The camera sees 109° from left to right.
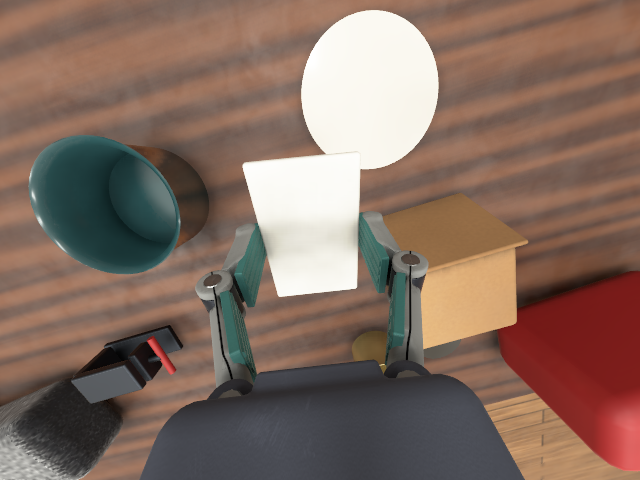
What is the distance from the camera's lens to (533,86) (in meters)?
0.30

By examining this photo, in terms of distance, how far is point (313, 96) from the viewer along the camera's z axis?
0.951 feet

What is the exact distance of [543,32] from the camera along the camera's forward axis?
0.935 feet

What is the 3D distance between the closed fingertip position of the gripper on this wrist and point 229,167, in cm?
24.1

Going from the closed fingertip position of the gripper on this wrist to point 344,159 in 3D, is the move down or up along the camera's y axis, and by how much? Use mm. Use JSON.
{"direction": "up", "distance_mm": 43}

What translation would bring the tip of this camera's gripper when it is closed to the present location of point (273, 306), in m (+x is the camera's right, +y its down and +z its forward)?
(-0.074, 0.111, 0.255)

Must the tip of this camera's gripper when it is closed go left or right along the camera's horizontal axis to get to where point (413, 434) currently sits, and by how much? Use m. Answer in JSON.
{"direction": "right", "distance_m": 0.022}

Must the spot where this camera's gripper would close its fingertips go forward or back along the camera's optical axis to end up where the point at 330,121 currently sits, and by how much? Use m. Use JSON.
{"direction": "forward", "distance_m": 0.164}

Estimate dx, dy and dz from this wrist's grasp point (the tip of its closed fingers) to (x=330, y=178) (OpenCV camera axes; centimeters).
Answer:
(1.0, -3.5, -1.6)

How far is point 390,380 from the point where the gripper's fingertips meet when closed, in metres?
0.09

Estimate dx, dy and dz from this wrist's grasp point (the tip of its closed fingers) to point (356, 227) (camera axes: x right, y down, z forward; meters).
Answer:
(0.027, -0.010, 0.003)

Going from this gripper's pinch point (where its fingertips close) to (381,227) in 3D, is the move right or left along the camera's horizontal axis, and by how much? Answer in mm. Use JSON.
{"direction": "right", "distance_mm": 38}

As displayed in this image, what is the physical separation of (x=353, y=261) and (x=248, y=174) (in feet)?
0.28

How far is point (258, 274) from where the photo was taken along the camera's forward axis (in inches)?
5.06

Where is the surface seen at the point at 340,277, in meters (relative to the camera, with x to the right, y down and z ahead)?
(0.015, 0.027, 0.163)

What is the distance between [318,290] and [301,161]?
0.10 meters

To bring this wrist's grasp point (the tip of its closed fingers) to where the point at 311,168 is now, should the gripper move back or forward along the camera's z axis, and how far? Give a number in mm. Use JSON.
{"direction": "back", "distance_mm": 20}

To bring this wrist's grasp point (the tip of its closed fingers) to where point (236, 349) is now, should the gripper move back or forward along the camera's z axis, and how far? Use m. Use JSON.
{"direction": "back", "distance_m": 0.063}

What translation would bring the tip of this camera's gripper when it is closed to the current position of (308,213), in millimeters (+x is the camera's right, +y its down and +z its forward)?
(-2, -18, -5)

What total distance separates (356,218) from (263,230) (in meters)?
0.06
